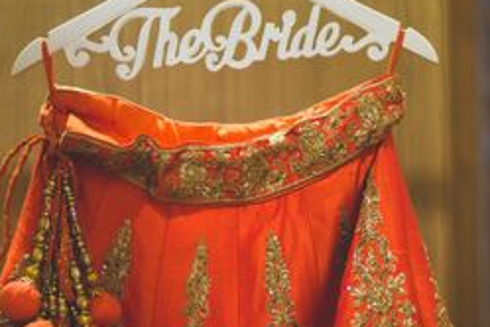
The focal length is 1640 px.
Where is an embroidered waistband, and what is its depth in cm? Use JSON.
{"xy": [223, 146], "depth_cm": 168.3}
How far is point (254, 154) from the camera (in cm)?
168.2
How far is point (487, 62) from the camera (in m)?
1.175
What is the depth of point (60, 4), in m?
1.905
